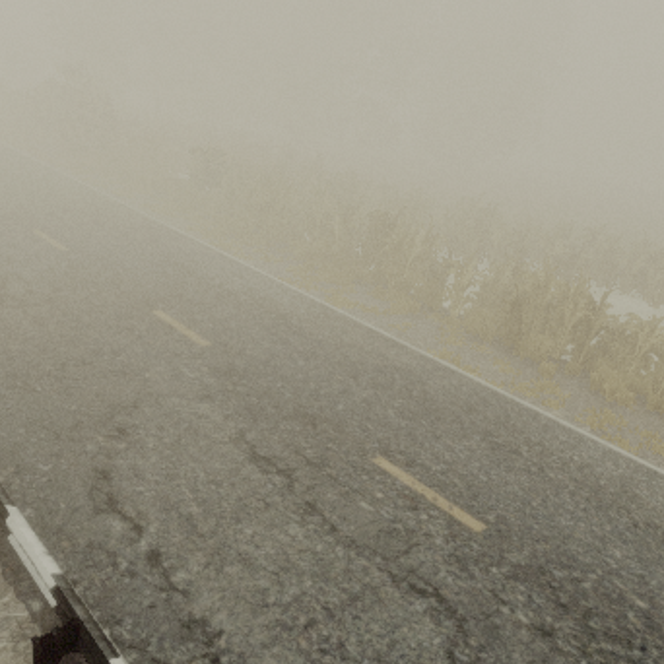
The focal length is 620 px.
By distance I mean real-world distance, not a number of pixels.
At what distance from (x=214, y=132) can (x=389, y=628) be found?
34502 mm

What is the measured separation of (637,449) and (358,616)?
19.8 feet

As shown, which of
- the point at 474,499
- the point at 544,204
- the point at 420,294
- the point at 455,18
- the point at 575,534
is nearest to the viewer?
the point at 575,534

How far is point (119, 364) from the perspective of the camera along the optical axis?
32.6 ft

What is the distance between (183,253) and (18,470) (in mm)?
9421

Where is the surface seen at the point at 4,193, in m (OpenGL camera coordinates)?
(-8.84, 3.86, -19.39)

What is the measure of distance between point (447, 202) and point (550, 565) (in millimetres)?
28661

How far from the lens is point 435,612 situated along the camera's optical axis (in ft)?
18.5

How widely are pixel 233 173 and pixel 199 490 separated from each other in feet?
60.9

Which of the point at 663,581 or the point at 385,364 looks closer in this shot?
the point at 663,581

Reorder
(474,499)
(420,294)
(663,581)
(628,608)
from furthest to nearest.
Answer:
(420,294), (474,499), (663,581), (628,608)

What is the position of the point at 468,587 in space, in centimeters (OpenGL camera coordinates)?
(138, -252, -596)

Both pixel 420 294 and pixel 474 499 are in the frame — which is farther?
pixel 420 294

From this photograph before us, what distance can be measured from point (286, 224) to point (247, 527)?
13868 mm

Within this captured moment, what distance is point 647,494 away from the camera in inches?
309

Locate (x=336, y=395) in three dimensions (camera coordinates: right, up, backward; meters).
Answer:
(0.15, -0.97, -9.64)

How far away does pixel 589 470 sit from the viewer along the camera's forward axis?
27.2ft

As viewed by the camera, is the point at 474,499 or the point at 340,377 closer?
the point at 474,499

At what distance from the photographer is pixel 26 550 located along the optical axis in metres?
5.34

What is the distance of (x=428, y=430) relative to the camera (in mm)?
8878
